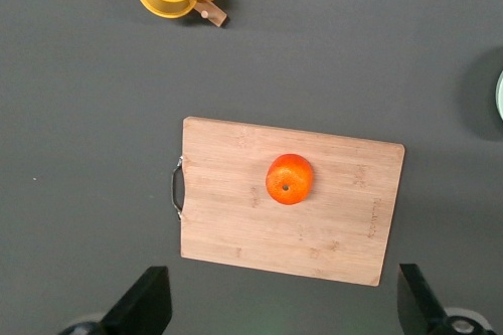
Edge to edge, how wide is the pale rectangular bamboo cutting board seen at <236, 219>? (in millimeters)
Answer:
327
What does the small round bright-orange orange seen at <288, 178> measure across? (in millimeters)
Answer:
66
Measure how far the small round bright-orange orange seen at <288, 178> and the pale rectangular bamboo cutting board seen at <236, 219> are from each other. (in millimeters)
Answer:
141
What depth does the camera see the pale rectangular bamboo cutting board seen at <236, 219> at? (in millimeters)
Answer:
620
